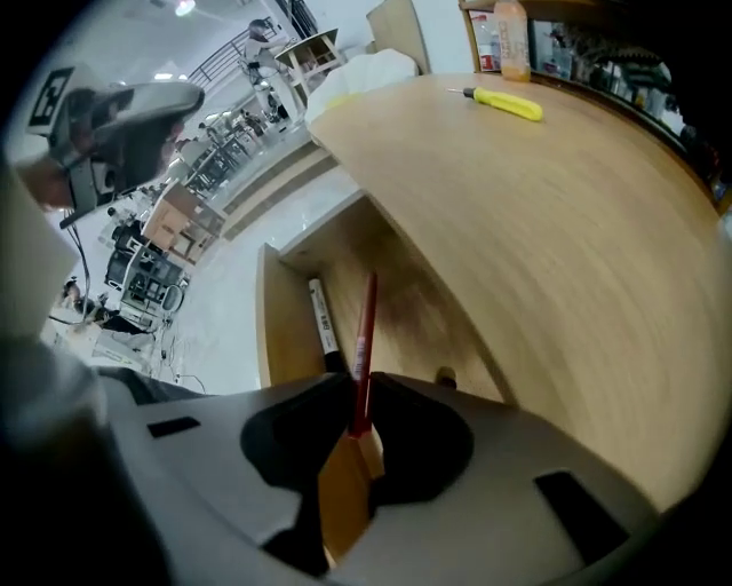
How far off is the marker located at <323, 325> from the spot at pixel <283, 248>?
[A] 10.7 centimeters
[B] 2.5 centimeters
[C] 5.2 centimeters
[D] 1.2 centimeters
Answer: A
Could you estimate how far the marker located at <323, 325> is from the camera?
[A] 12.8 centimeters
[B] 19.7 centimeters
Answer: B
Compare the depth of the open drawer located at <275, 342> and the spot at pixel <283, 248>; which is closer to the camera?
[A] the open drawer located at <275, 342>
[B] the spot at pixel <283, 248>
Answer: A
